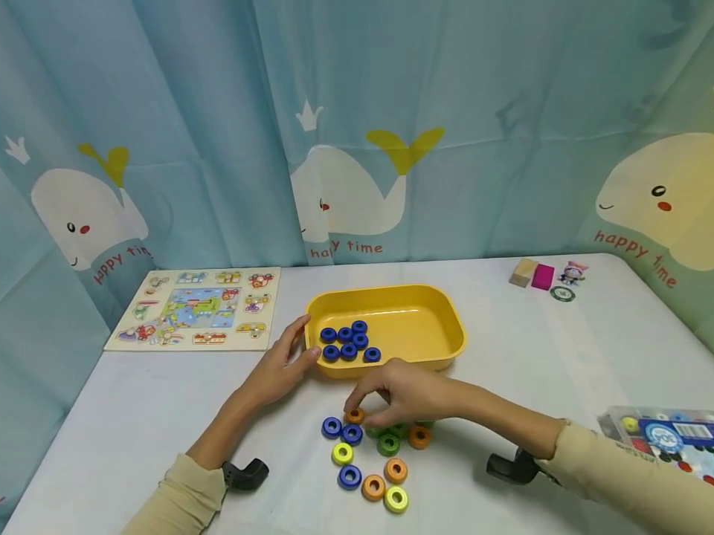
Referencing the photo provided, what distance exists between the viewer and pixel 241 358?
0.59 meters

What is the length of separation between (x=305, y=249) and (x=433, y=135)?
0.33 metres

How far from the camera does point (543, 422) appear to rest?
1.294 feet

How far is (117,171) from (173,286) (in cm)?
27.2

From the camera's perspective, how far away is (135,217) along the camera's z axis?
65.9 centimetres

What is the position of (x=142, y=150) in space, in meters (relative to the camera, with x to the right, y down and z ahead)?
(-0.356, -0.217, 0.552)

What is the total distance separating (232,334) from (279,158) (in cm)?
35.7

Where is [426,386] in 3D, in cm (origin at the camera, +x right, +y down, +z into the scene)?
(7.8, 15.0, 41.1)

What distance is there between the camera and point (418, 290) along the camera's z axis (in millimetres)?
618

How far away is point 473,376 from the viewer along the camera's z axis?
1.817ft

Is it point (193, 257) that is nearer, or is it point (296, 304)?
point (296, 304)

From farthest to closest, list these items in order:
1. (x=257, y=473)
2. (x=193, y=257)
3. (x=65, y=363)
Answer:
(x=193, y=257) > (x=65, y=363) > (x=257, y=473)

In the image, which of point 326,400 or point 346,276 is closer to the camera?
point 326,400

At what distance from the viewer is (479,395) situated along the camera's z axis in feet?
1.34

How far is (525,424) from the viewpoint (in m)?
0.39

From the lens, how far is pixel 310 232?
26.68 inches

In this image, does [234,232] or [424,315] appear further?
[234,232]

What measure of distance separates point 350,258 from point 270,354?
12.94 inches

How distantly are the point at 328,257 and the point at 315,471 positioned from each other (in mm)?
436

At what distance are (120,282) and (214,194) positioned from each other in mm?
357

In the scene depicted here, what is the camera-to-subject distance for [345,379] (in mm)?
559

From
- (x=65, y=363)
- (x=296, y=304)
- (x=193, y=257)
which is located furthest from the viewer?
(x=193, y=257)

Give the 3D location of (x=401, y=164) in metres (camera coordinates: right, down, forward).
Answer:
(0.073, -0.189, 0.594)
